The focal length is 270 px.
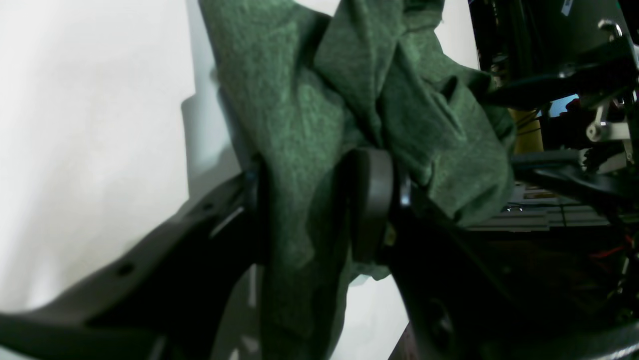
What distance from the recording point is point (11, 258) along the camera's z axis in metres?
0.06

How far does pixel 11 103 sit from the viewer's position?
6.3cm

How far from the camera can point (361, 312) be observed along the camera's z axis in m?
0.16

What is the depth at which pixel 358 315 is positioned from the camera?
0.511 ft

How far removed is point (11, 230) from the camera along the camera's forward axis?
0.06 meters

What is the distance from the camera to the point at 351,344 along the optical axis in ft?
0.49
